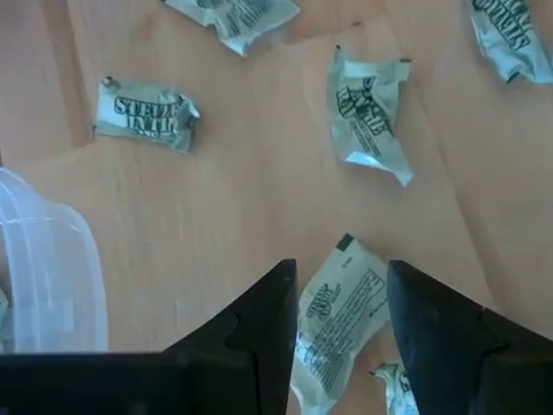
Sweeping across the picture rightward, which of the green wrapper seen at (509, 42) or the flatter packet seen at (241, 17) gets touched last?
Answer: the green wrapper
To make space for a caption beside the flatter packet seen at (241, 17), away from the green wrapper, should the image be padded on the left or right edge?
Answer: left
